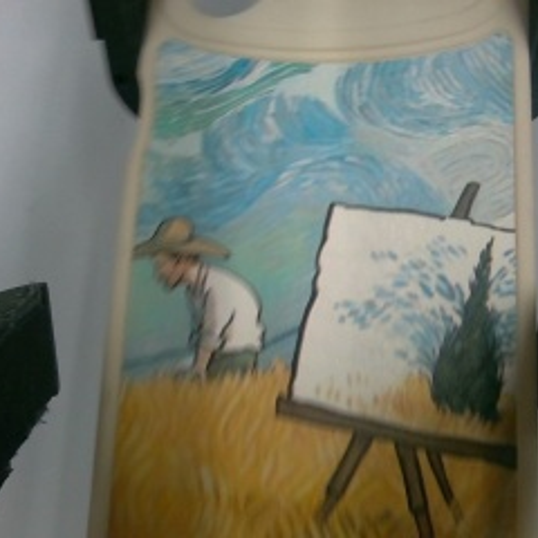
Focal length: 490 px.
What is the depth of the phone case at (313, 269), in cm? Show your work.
True size ≈ 7.6 cm
Opposite edges: (117, 269), (532, 269)
Apparent size = 532 − 117 = 415 px
Depth = focal length × true size ÷ apparent size = 490 × 7.6 ÷ 415 = 9.0 cm
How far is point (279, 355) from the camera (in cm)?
8.8
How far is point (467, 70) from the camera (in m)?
0.096
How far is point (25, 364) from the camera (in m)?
0.078
